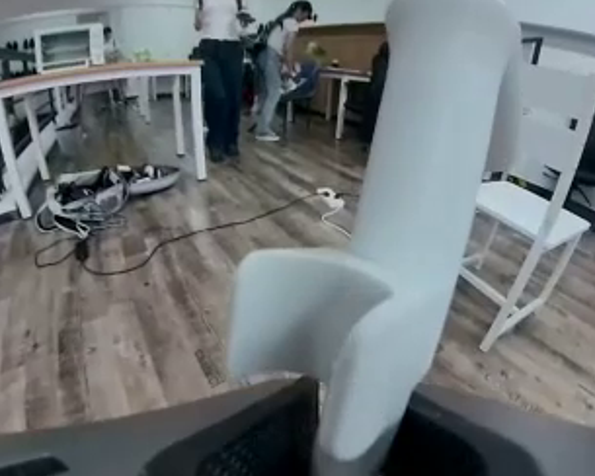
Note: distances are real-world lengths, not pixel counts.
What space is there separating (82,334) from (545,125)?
1.42 meters

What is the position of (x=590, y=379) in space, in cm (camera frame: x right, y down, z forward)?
(95.6, 49.2, 64.3)

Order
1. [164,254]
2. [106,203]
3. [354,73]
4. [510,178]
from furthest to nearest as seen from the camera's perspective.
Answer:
1. [354,73]
2. [510,178]
3. [106,203]
4. [164,254]

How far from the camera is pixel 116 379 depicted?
72.2cm

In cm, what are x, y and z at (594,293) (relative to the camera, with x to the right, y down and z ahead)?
(143.8, 28.7, 100.6)

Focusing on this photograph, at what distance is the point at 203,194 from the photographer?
5.748 feet

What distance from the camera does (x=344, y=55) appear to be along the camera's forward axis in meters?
3.64

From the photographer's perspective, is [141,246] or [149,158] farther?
[149,158]

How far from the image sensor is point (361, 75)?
9.899 ft

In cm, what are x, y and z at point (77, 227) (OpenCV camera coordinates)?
(-105.4, -4.8, 128.4)

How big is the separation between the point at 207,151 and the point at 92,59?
1.18 m

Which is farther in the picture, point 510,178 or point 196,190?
point 510,178

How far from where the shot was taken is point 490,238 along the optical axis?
1119 mm

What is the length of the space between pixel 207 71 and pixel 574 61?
9.609 feet

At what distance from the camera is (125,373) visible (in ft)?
2.43

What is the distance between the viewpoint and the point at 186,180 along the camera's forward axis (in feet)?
6.36

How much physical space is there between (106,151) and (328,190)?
7.091ft

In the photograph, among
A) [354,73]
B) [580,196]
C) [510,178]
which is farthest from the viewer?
[354,73]

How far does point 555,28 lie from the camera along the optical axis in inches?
59.55

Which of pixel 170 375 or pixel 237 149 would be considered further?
pixel 237 149

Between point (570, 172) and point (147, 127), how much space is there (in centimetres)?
399.1

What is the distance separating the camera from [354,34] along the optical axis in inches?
132.79

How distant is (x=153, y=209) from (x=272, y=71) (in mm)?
1903
